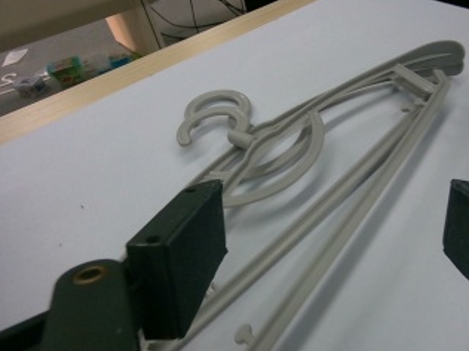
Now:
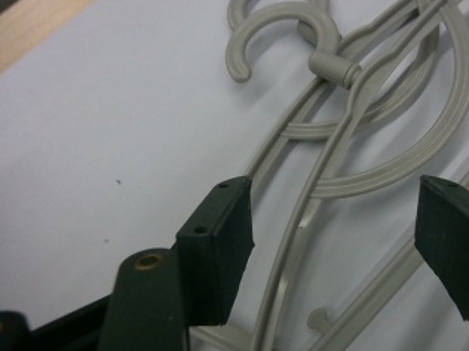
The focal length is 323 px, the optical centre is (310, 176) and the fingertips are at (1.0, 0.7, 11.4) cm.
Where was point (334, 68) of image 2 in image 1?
[244, 140]
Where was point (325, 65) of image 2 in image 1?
[239, 138]
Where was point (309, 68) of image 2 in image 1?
[228, 140]
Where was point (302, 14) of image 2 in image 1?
[230, 112]
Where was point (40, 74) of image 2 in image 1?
[41, 141]
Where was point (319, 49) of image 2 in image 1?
[236, 129]
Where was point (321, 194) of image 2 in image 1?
[229, 203]
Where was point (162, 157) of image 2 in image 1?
[118, 192]
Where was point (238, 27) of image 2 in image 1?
[189, 117]
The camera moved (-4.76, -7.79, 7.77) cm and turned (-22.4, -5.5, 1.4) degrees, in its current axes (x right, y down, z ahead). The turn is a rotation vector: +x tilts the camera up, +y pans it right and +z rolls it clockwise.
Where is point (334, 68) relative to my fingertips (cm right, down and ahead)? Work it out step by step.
Match in image 1: (244, 140)
Lens distortion: small
Corrected for the turn = (244, 140) rotated by (22.4, 5.5, -1.4) degrees = (267, 2)
Disparity in x = 267 - 334 = -67 px
Pixels from centre = 267 - 310 = -43 px
Depth = (focal length × move right - pixels from centre × move ahead) / disparity = (323 × (-4.76) - (-43) × 7.77) / (-67) = (-1537.48 - (-334.11)) / (-67) = -1203.37 / (-67) = 18.0 cm
Right of the camera = (x - centre x) × depth / focal length = (334 - 310) × 18.0 / 323 = 1.3 cm
Down from the camera = (y - centre y) × depth / focal length = (68 - 176) × 18.0 / 323 = -6.0 cm
Offset = (right, down, depth) - fingertips = (1.3, -6.0, 18.0) - (1.0, 0.7, 11.4) = (0.3, -6.7, 6.6) cm
Between the fingers? no
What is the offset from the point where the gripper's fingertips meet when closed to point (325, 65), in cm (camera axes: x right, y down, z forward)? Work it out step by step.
Match in image 1: (239, 138)
Lens distortion: small
Corrected for the turn = (239, 138) rotated by (22.4, 5.5, -1.4) degrees = (261, 0)
Disparity in y = 0 - 65 = -65 px
Pixels from centre = 0 - 176 = -176 px
Depth = (focal length × move down - pixels from centre × move ahead) / disparity = (323 × (-7.79) - (-176) × 7.77) / (-65) = (-2516.17 - (-1367.52)) / (-65) = -1148.65 / (-65) = 17.7 cm
Right of the camera = (x - centre x) × depth / focal length = (325 - 310) × 17.7 / 323 = 0.8 cm
Down from the camera = (y - centre y) × depth / focal length = (65 - 176) × 17.7 / 323 = -6.1 cm
Offset = (right, down, depth) - fingertips = (0.8, -6.1, 17.7) - (1.0, 0.7, 11.4) = (-0.2, -6.8, 6.3) cm
Between the fingers? no
